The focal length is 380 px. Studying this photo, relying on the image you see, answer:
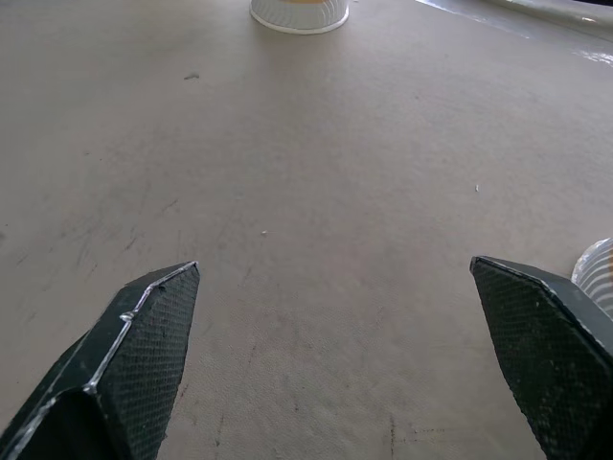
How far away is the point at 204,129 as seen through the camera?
0.20 meters

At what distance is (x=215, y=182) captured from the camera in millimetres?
176

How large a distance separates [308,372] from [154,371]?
6.4cm

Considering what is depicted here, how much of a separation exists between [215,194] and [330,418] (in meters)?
0.10

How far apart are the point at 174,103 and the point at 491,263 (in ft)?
0.60

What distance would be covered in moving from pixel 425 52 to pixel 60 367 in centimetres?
25.8

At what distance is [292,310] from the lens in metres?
0.14

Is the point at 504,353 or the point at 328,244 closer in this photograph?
the point at 504,353

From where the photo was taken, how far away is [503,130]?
200mm

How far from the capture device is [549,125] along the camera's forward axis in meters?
0.20

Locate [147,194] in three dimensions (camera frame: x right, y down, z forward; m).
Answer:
(-0.070, -0.016, 0.170)

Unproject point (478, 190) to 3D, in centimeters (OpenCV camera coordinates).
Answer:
(8.2, -1.9, 17.5)

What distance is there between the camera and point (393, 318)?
0.14 m

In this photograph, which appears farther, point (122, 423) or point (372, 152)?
point (372, 152)

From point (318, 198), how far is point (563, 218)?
0.11m

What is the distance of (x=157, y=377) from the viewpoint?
0.246ft

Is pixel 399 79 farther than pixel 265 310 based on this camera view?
Yes

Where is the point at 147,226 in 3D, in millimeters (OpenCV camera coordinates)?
(-66, -1, 160)

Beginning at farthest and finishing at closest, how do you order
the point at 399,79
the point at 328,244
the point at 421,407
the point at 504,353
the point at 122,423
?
the point at 399,79 > the point at 328,244 > the point at 421,407 > the point at 504,353 > the point at 122,423

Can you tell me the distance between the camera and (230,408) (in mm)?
119

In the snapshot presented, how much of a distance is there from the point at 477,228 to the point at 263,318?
0.10 meters

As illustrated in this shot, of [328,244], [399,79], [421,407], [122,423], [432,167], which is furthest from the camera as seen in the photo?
[399,79]

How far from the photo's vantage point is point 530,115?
0.21 meters
